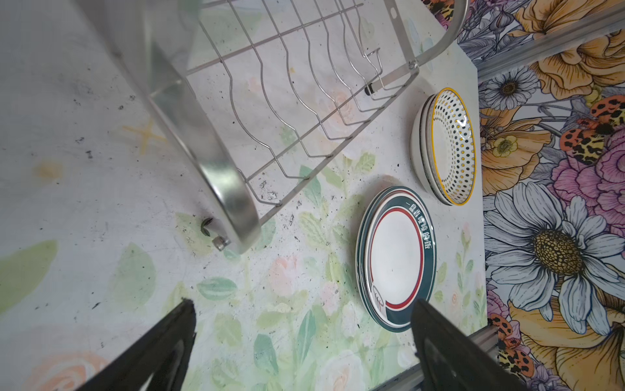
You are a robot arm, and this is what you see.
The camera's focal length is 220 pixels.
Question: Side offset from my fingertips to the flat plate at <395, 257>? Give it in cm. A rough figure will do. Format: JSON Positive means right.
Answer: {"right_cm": 14}

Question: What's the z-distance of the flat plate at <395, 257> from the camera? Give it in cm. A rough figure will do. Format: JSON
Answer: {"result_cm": 35}

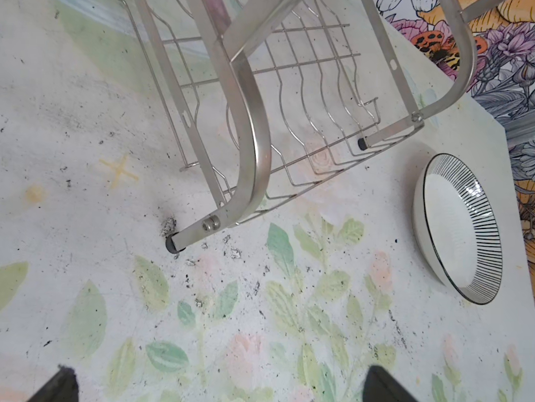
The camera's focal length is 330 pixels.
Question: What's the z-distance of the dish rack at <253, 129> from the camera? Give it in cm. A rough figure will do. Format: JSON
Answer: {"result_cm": 15}

